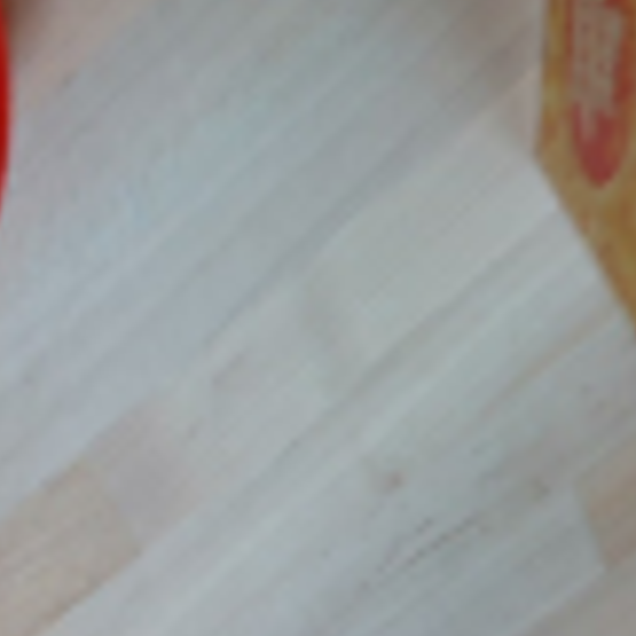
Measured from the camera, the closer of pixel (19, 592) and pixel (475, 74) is pixel (475, 74).
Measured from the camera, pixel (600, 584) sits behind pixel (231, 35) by 81 mm.
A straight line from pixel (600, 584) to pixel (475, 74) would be 156 mm long.
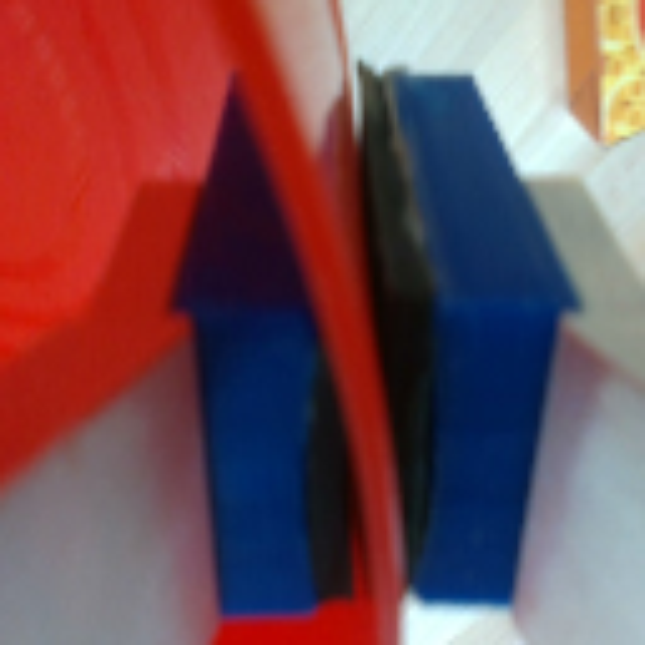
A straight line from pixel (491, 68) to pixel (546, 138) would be 39 mm long.
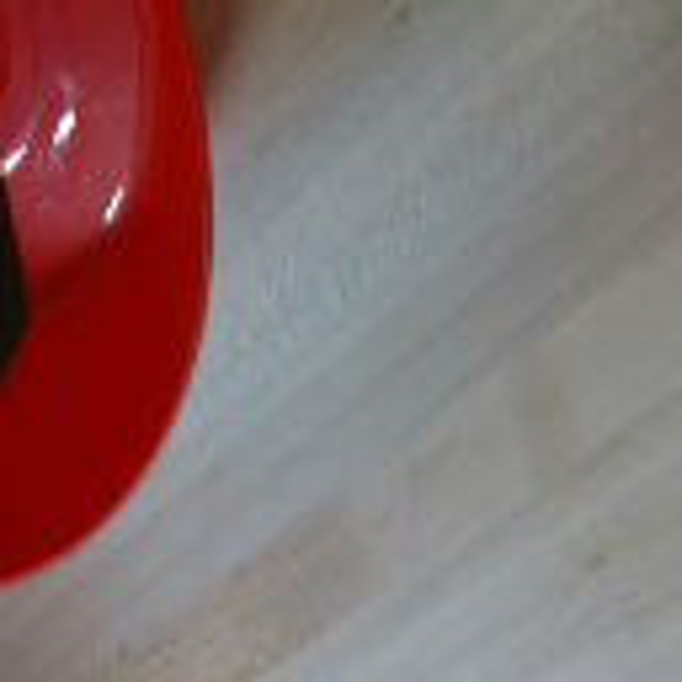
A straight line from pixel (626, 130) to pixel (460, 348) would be 54 mm long.
